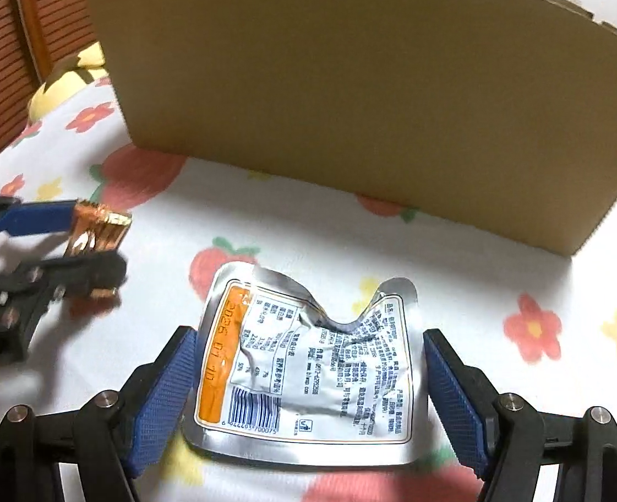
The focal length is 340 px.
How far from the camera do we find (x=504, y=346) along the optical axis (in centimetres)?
12.6

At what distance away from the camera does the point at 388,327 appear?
10.8 centimetres

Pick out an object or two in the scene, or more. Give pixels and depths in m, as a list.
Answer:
- copper packet [97,228]: 0.147 m

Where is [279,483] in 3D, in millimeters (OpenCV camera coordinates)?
(-10, 81, 97)

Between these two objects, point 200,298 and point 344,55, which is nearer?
point 344,55

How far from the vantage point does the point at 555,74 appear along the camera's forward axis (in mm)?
88

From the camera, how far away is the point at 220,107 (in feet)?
0.54

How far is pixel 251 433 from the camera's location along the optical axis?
9.5 cm

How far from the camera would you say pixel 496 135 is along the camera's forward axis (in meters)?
0.12

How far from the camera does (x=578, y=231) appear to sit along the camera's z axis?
13.6 cm

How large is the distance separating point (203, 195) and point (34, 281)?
0.11 metres

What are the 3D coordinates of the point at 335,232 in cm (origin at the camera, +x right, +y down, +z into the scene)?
(1.3, -0.9, 16.8)

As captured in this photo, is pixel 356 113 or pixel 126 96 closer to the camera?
pixel 356 113

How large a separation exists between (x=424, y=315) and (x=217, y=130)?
0.480 ft

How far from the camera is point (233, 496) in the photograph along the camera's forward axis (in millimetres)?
94

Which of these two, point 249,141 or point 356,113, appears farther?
point 249,141

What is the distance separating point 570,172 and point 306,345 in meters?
0.14

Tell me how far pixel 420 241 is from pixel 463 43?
9.6cm
